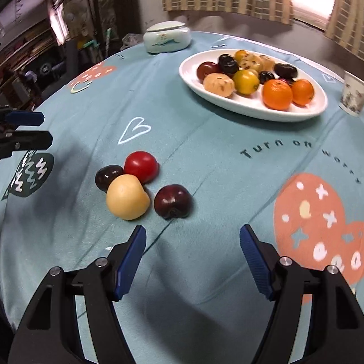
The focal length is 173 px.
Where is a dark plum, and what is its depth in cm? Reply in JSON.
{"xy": [172, 201], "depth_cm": 13.5}
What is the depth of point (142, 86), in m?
0.26
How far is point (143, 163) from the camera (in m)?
0.15
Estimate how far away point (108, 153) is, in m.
0.19
